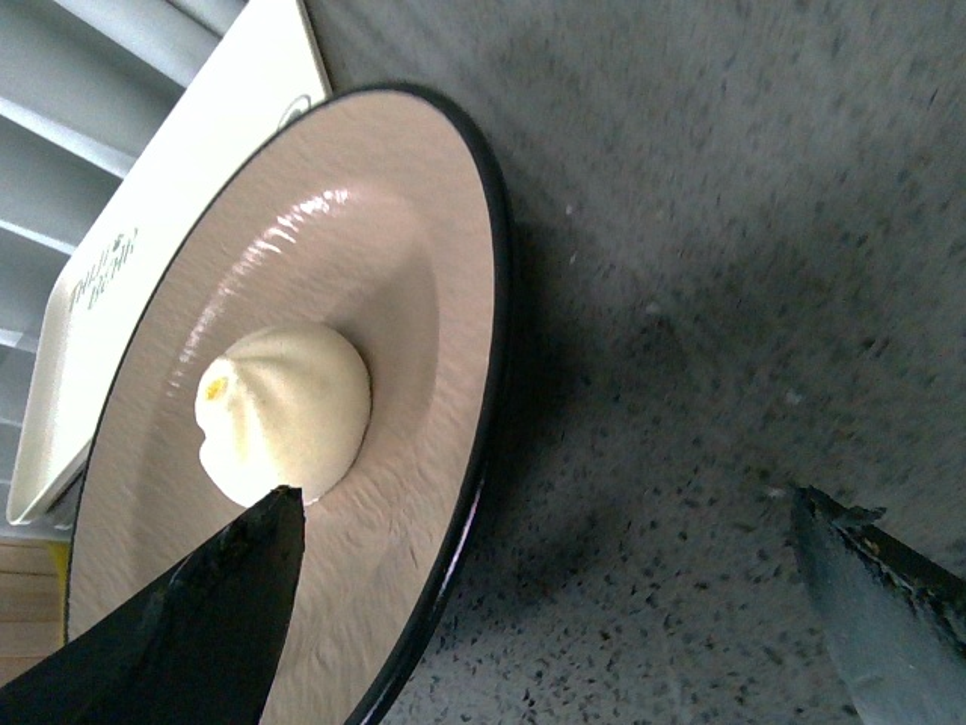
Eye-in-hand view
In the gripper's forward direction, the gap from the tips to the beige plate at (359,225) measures 12 cm.
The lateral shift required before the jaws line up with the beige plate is 5 cm left.
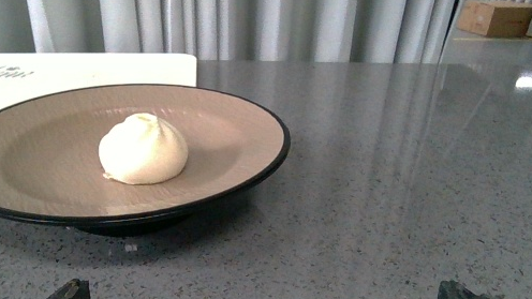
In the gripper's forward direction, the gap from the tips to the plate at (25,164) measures 18 cm.
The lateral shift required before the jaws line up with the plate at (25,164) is 14 cm left.
